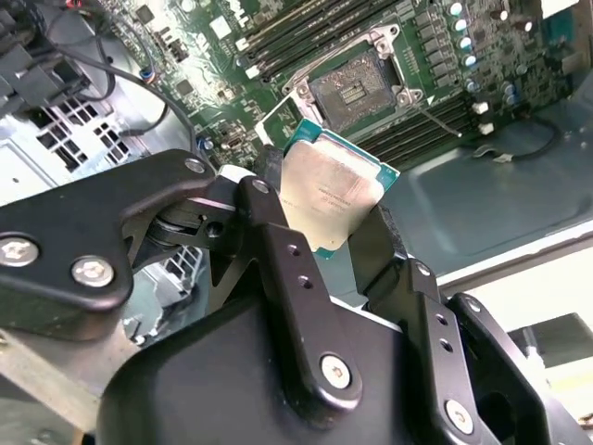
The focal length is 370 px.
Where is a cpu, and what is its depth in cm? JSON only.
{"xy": [333, 198], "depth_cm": 14.7}
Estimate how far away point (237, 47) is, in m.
0.29
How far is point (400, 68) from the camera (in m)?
0.29
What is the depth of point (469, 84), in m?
0.30
